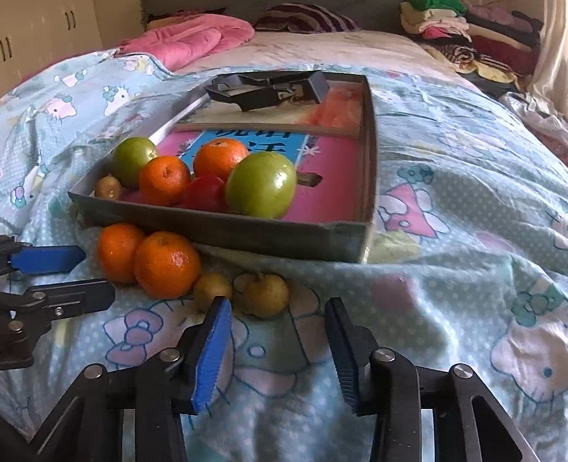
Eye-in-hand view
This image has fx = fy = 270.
Taking 200 millimeters as the threshold, is the spot at (132, 351) beyond it from the camera? True or false?
False.
Compute the depth of the spot at (162, 25) in camera coordinates. Report lengths in millimeters. Tell me briefly.
That's 1533 millimeters.
From this vantage point, how far off is the spot at (213, 460), in millimeters? Tell me briefly.
About 79 millimeters from the camera.
